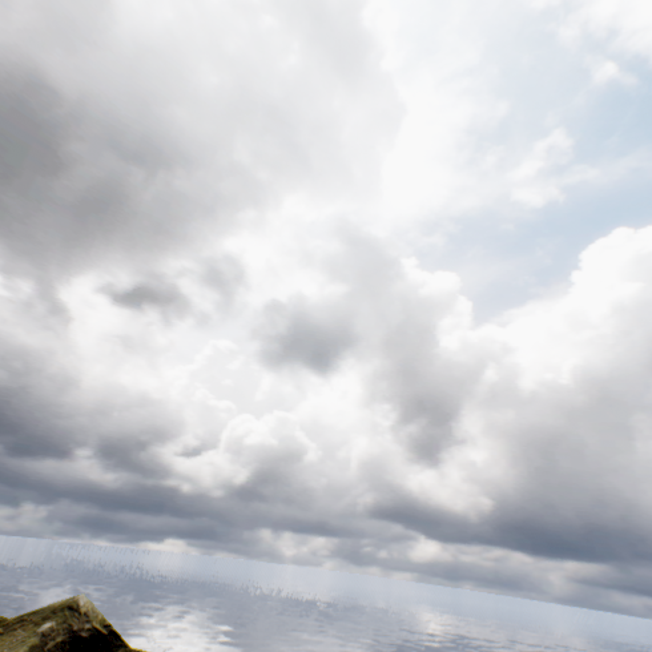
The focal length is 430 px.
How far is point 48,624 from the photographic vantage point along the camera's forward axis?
2742 cm

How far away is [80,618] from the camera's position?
2888cm

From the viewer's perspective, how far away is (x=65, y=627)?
27.8m

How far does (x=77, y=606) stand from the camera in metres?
29.5

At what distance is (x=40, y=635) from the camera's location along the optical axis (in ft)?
86.8
